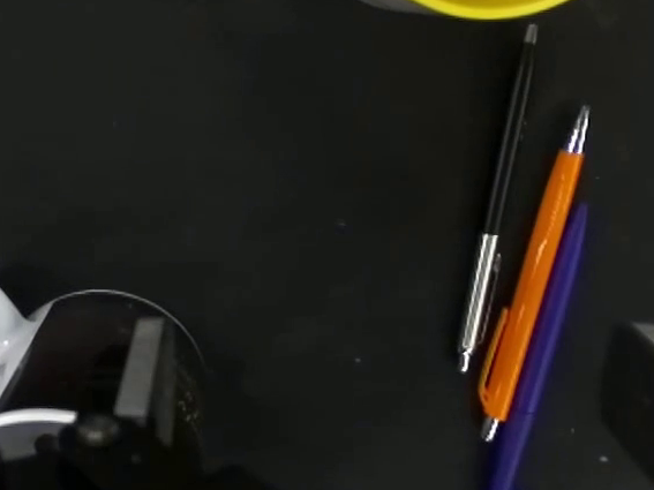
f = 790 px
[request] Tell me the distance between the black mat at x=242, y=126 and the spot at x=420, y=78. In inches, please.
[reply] 2.7 inches.
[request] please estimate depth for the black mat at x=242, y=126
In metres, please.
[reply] 0.296 metres.
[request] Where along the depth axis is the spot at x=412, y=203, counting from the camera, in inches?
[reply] 12.3 inches.
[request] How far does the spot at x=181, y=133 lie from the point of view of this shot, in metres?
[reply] 0.294 metres.
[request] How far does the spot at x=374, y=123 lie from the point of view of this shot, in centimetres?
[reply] 30.1 centimetres.
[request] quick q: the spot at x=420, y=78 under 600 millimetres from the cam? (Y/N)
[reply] Y.
